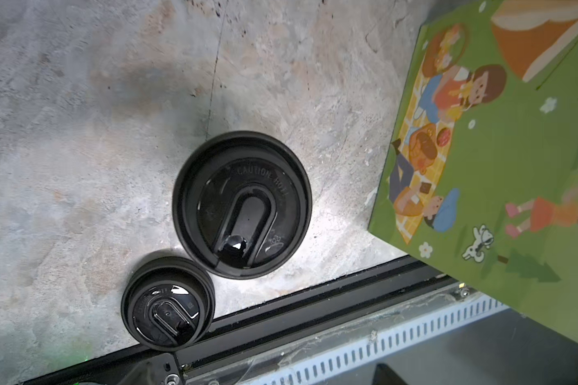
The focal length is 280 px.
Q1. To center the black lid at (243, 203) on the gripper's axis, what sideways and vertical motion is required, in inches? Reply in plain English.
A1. Aligning the claw with the black lid at (243, 203) in the gripper frame takes 0.5 in to the left and 0.9 in up.

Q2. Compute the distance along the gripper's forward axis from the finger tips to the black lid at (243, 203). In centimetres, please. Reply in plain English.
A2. Along the gripper's pointing direction, the black lid at (243, 203) lies ahead of the fingertips by 8.2 cm.

